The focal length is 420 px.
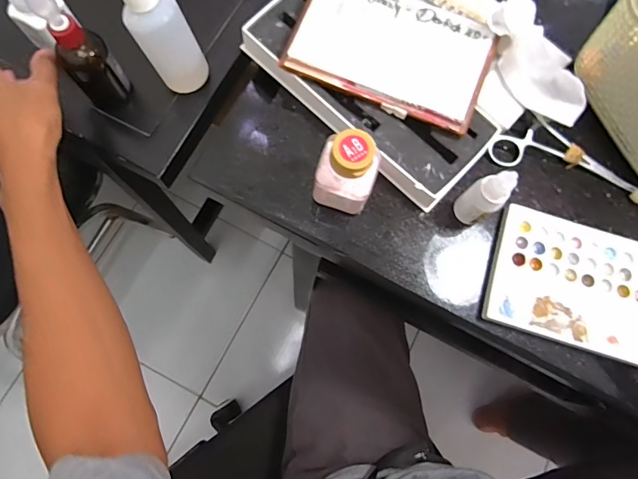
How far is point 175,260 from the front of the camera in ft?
3.871

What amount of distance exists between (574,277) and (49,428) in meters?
0.406

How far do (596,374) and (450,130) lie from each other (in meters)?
0.214

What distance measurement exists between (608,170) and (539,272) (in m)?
0.113

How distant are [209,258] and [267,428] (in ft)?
1.771

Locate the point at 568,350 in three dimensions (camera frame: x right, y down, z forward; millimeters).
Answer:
(188, 84, 322)

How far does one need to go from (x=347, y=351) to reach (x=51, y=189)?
364 millimetres

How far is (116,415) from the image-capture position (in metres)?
0.319

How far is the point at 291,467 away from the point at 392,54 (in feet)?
1.557

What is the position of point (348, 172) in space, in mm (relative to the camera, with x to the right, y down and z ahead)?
(19, -44, 279)

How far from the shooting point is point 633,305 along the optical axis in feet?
1.061

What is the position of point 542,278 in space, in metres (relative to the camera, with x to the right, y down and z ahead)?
(0.171, 0.030, 0.325)

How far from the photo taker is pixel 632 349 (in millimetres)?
315

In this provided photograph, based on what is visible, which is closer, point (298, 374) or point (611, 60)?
point (611, 60)

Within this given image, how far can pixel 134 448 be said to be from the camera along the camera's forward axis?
0.318m

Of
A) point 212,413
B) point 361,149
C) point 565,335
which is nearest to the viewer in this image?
point 361,149

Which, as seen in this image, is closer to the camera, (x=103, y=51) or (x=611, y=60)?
(x=611, y=60)

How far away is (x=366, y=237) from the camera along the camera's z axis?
335 mm

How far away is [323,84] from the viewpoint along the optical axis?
334 mm

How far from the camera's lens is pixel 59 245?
331 millimetres

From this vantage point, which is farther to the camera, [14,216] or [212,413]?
[212,413]

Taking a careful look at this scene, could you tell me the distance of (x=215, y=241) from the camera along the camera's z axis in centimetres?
110.5

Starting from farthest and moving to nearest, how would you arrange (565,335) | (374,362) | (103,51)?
(374,362) > (103,51) > (565,335)
